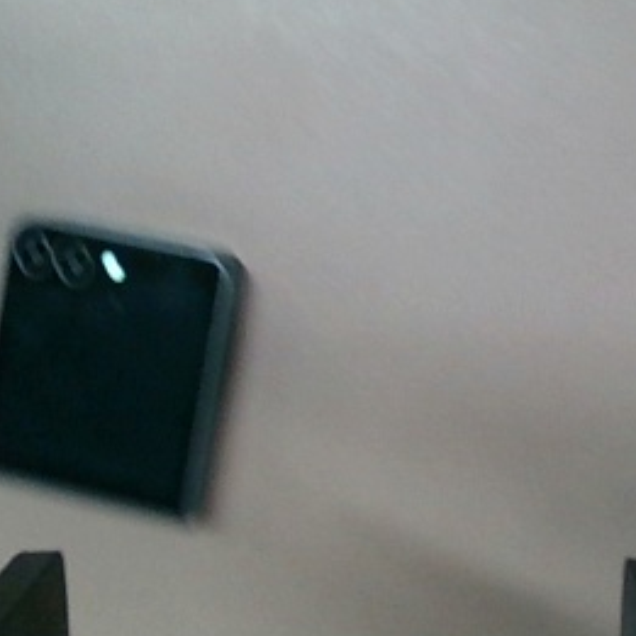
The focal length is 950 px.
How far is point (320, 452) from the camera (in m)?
0.29
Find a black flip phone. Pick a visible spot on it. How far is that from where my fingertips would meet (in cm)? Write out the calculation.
Where the fingertips would meet: pixel (353, 581), depth ≈ 16.4 cm
Black flip phone: pixel (108, 361), depth ≈ 29.0 cm
Forward = object depth - fingertip depth = 29.0 - 16.4 = 12.6 cm
Right of the fingertips ≈ -8.4 cm
Down from the fingertips ≈ -2.1 cm
Distance = √(forward² + right² + down²) = √(12.6² + (-8.4)² + (-2.1)²) = 15.3 cm
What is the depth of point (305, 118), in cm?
28.3
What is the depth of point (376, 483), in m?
0.28
